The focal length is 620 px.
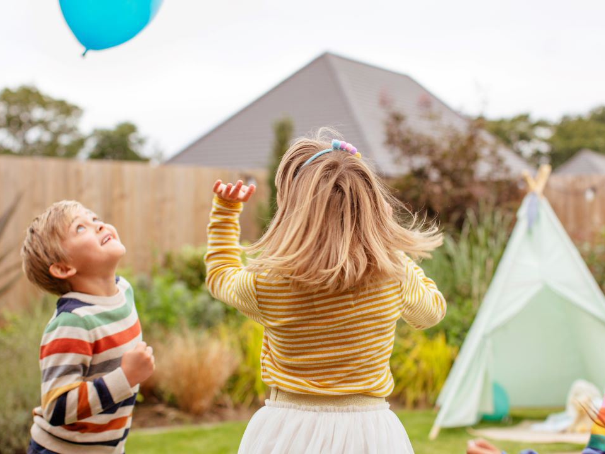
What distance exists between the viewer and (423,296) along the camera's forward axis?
175 cm

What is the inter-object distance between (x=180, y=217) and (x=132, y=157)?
29.8 m

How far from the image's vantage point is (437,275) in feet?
20.2

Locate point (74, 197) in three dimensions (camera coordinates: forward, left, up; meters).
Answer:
(7.56, 2.73, 0.36)

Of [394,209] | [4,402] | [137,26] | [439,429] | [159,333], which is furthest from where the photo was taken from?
[159,333]

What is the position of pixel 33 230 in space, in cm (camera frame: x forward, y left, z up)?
(191, 81, -1)

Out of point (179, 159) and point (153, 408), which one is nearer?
point (153, 408)

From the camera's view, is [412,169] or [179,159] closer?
[412,169]

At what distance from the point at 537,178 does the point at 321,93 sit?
26.6 feet

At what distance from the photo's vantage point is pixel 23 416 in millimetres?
3709

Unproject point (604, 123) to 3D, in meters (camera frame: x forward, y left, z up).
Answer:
(52.44, -25.68, 8.81)

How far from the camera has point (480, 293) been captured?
19.5ft

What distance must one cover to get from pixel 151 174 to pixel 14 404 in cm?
473

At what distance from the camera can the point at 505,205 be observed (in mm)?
7663

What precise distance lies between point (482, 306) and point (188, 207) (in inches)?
194

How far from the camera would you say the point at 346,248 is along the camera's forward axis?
154 cm

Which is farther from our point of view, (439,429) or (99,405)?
(439,429)

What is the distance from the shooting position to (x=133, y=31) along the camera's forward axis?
2294 mm

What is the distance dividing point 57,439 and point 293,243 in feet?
2.99

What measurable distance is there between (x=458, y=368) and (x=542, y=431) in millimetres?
815

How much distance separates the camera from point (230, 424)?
15.3 ft

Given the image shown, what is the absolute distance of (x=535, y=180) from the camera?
4987mm

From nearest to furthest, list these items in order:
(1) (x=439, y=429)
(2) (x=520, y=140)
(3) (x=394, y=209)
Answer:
(3) (x=394, y=209), (1) (x=439, y=429), (2) (x=520, y=140)
